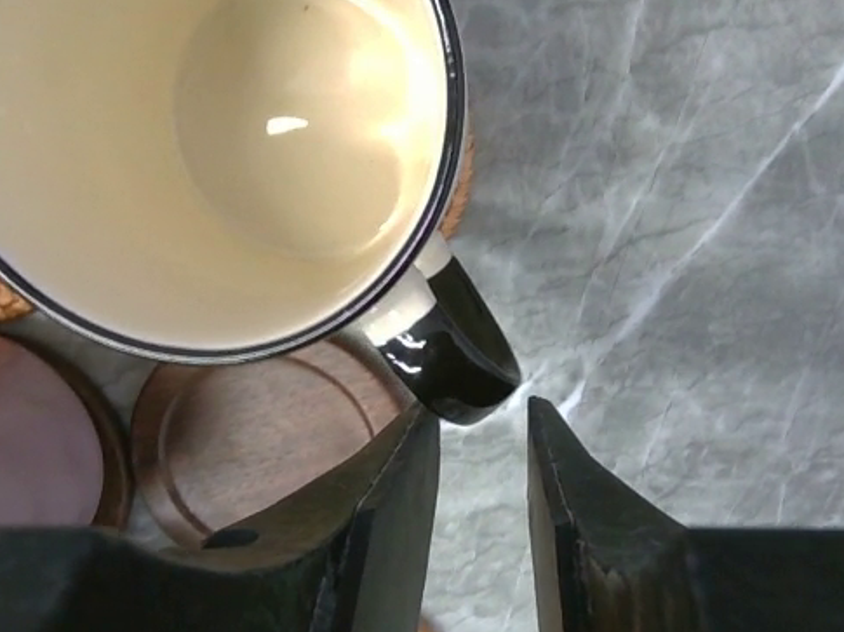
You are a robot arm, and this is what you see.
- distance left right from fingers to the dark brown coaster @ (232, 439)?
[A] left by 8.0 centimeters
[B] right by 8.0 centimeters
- [A] left by 8.0 centimeters
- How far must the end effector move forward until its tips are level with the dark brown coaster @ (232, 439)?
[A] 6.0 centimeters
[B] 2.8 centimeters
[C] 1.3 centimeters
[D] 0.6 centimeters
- [B] 2.8 centimeters
